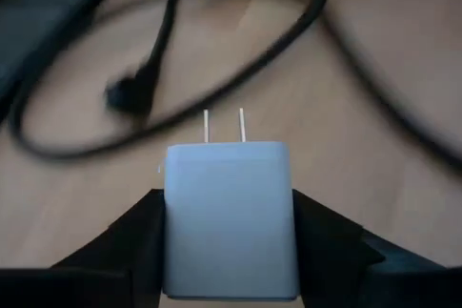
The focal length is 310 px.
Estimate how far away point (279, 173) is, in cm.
9.2
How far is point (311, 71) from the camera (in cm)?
21.8
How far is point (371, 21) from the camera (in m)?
0.23
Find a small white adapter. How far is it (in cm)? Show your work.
Pixel: (230, 213)
Edges: (231, 143), (231, 299)
Size in the image = 299 - 143 = 156 px
Actual size ~ 4.5 cm
Distance from the camera = focal length * actual size / size in the image = 310 * 4.5 / 156 = 8.9 cm
